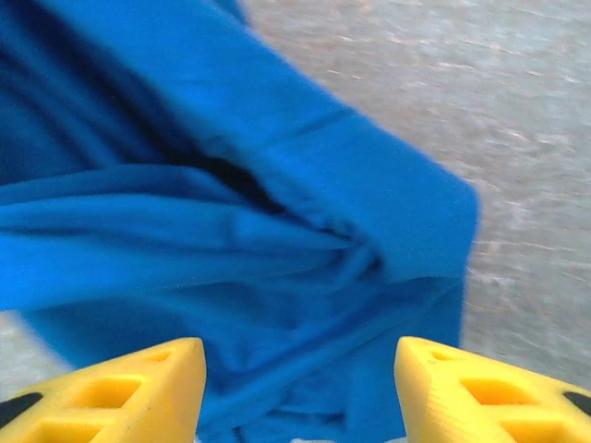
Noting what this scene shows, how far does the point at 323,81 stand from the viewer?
41.4 centimetres

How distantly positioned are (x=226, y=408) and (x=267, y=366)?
0.119ft

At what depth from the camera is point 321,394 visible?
24.3cm

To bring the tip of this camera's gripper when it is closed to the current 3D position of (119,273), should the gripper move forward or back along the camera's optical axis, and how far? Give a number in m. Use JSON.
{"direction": "forward", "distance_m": 0.034}

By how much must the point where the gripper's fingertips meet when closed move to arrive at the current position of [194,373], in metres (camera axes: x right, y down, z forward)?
(-0.025, 0.002, -0.008)

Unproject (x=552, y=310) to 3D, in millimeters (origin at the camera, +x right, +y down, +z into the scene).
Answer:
(192, 70, 271)

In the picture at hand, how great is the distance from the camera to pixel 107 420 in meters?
0.057

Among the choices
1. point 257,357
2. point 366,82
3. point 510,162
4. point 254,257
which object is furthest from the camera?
point 366,82

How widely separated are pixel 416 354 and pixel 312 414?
198 millimetres

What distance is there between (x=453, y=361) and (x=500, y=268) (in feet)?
0.827

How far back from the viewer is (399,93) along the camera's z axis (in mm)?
388

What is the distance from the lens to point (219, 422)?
0.242 metres

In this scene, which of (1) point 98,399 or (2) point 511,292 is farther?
(2) point 511,292

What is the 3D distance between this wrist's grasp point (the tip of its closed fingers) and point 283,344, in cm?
14.6

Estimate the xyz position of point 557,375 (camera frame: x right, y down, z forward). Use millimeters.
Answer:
(182, 111, 252)

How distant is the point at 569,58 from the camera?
1.228ft

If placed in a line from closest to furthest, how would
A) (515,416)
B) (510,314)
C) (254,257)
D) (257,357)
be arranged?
(515,416) < (254,257) < (257,357) < (510,314)

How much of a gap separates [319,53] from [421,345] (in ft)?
1.381

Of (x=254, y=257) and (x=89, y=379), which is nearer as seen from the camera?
(x=89, y=379)

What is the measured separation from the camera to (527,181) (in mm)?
320

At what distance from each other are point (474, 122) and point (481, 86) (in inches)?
1.97

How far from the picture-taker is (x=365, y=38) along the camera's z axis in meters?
0.435

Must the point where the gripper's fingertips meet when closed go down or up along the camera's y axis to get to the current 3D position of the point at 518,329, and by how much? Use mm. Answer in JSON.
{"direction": "down", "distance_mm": 49}

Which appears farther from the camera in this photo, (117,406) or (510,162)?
(510,162)

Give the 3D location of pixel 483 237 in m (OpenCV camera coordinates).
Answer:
(0.156, 0.016, 0.304)

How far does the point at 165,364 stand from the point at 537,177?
1.153ft

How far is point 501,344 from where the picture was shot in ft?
0.873
